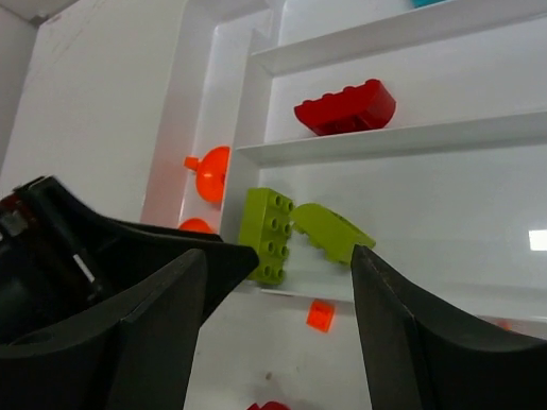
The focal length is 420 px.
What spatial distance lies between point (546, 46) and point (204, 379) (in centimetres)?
32.2

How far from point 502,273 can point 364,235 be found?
0.078 metres

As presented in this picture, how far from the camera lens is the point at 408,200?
26.1 centimetres

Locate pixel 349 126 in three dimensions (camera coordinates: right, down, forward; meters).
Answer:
(0.051, -0.052, 0.279)

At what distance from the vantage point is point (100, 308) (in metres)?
0.095

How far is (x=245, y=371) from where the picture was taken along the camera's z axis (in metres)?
0.304

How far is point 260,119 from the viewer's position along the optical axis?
33.7cm

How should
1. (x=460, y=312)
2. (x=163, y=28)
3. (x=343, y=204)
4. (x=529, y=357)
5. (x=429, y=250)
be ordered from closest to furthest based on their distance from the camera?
(x=529, y=357) → (x=460, y=312) → (x=429, y=250) → (x=343, y=204) → (x=163, y=28)

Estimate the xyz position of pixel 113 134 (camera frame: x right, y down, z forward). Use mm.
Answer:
(-184, -81, 490)

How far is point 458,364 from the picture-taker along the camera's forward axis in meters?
0.053

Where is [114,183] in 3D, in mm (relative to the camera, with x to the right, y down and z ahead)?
(-173, -24, 463)

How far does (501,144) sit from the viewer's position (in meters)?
0.236

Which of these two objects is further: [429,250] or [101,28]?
[101,28]

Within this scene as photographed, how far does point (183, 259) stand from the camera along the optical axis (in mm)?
132

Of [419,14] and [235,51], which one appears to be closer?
[419,14]

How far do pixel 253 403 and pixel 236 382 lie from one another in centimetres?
2.0

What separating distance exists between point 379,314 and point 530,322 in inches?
6.10

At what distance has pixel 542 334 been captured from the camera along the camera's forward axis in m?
0.204

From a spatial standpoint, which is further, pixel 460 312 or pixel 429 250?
pixel 429 250

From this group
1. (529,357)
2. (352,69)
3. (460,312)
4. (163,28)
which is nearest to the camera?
(529,357)

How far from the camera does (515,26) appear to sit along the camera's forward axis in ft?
0.811

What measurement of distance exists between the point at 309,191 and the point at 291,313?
0.287 ft

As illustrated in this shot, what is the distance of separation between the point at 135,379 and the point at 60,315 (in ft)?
0.393
